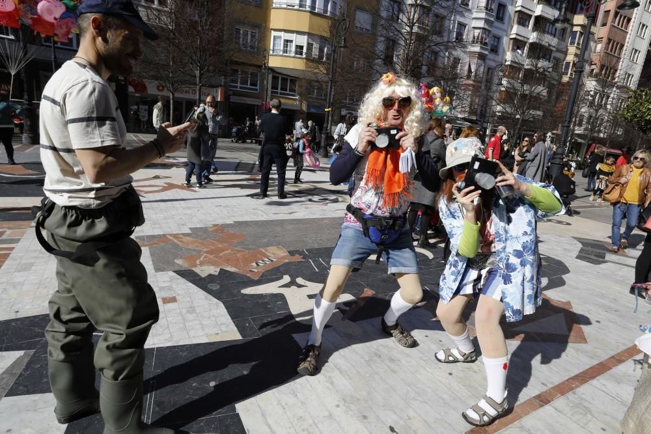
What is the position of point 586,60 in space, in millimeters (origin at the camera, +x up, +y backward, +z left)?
(17034, -41438, -28307)

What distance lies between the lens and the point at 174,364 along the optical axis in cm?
257

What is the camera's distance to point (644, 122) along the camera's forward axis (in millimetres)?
14117

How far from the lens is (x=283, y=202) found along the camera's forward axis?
7859 mm

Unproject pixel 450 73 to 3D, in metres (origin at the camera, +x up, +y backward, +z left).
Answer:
(7.71, -20.45, -6.68)

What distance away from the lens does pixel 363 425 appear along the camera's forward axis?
86.7 inches

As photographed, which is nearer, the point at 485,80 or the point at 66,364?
the point at 66,364

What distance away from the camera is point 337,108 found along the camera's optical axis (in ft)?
111

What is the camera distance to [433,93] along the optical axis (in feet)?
18.0

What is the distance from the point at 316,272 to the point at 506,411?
2438 mm

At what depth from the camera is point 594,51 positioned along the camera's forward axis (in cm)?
4266

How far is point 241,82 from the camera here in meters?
31.4

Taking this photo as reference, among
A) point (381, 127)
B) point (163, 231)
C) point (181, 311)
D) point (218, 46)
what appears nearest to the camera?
point (381, 127)

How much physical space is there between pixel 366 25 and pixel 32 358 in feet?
116

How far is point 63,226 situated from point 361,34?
34.2m

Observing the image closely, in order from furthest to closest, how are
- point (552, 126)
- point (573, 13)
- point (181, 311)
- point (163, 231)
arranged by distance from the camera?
point (573, 13) → point (552, 126) → point (163, 231) → point (181, 311)

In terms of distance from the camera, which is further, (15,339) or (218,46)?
(218,46)

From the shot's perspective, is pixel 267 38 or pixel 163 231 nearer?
pixel 163 231

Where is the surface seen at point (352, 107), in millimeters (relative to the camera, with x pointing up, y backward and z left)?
(10164, -35469, -2511)

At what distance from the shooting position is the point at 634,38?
43.8 meters

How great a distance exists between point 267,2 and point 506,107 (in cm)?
2157

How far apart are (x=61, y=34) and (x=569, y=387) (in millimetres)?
9563

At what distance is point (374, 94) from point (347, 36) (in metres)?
28.3
